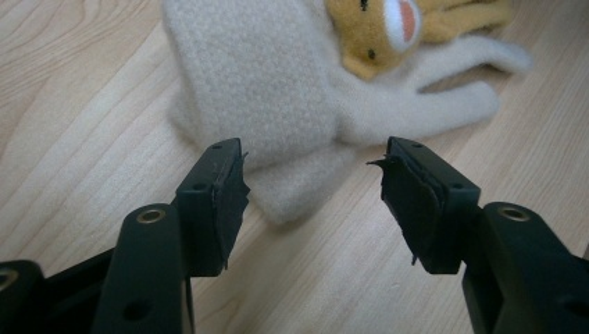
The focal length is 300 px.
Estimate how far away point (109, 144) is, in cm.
13.7
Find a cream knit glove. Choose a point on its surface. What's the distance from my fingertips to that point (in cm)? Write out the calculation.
Where the fingertips would meet: pixel (321, 172), depth: about 11.2 cm
Cream knit glove: pixel (272, 93), depth: about 12.4 cm
Forward = object depth - fingertip depth = 12.4 - 11.2 = 1.2 cm
Right of the fingertips: about -1.9 cm
Down from the fingertips: about -3.2 cm
Distance = sqrt(forward^2 + right^2 + down^2) = sqrt(1.2^2 + (-1.9)^2 + (-3.2)^2) = 3.9 cm
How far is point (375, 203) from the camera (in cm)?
14.8
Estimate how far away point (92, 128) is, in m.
0.137
